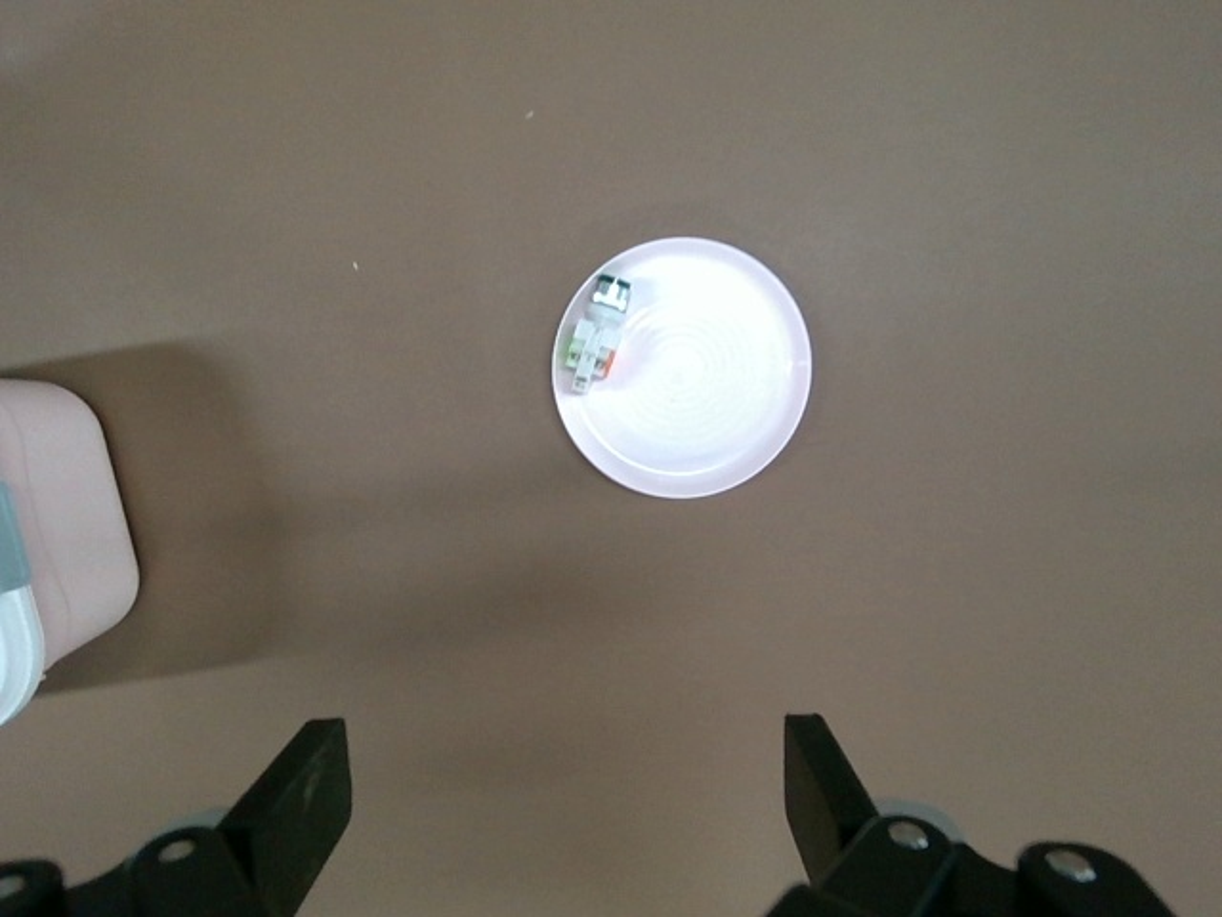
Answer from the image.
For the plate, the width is 185 mm.
